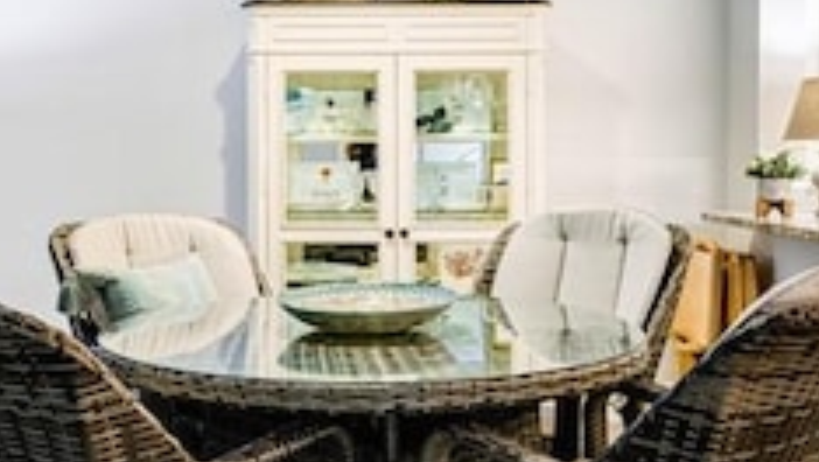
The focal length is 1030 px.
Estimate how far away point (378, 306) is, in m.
2.061
